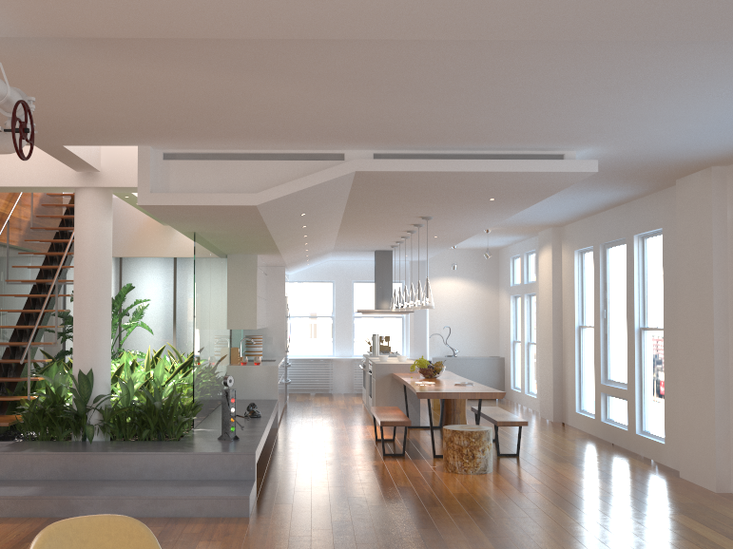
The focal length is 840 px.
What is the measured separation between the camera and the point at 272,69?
432 cm

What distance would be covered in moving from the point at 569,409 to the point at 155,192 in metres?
7.15

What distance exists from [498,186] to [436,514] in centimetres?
270

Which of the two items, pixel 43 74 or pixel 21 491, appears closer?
pixel 43 74

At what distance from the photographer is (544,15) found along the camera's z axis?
3376mm

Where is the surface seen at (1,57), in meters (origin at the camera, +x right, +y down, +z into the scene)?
(-1.78, -1.06, 4.05)

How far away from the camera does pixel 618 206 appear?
971 centimetres

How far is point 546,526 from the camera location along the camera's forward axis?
585 cm

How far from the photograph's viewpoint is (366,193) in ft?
24.2

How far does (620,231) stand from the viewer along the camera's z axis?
380 inches

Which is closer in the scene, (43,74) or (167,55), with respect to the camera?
(167,55)

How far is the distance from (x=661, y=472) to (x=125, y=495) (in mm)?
4914

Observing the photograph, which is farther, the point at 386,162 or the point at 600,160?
the point at 600,160

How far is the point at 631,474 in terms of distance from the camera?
787 centimetres

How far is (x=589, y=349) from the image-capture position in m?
10.9

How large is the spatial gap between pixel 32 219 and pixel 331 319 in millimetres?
7254

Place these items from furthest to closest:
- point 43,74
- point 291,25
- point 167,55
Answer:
1. point 43,74
2. point 167,55
3. point 291,25

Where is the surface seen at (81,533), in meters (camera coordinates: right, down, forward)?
(-0.98, 0.90, 2.85)

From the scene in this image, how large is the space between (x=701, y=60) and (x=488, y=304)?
11638 mm

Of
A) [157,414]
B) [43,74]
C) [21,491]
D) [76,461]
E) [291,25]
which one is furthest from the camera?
[157,414]

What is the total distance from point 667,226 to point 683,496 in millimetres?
2710

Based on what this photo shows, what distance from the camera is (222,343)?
34.6ft

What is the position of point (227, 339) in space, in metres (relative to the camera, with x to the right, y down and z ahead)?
(-1.85, 0.87, 11.13)
